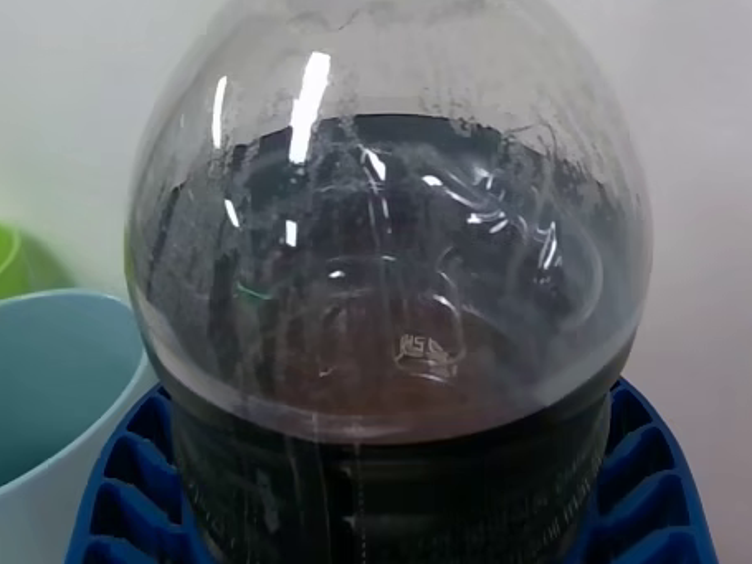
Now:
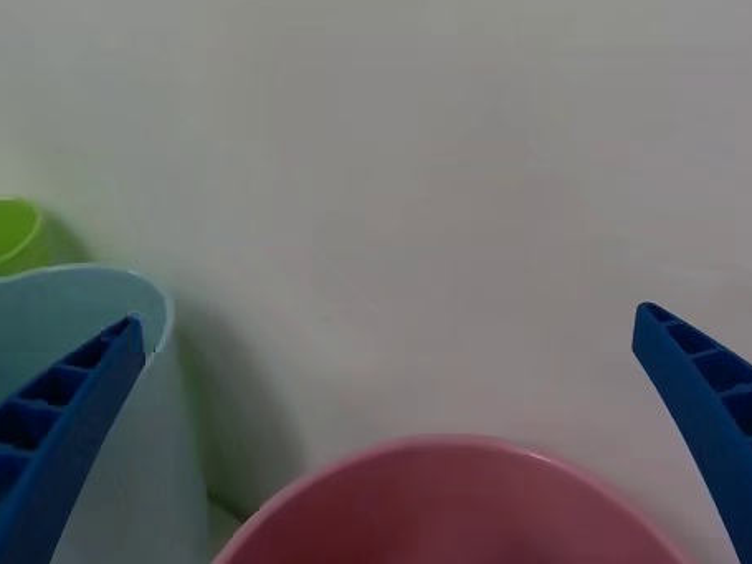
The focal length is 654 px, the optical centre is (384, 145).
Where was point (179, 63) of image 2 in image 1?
[135, 86]
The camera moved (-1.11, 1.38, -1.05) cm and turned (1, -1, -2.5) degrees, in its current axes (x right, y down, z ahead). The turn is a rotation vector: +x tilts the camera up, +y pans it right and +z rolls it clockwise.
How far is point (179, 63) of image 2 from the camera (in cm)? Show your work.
Same point in image 1: (135, 86)
Lens distortion: small
With the camera's turn undone = (135, 86) rotated by (-1, 1, 2.5) degrees = (151, 87)
Disparity in x = 151 - 179 = -28 px
Pixels from centre = 151 - 384 = -233 px
Depth = (focal length · move right - pixels from centre · move ahead) / disparity = (654 · (-1.11) - (-233) · (-1.05)) / (-28) = (-725.94 - 244.65) / (-28) = -970.59 / (-28) = 34.7 cm
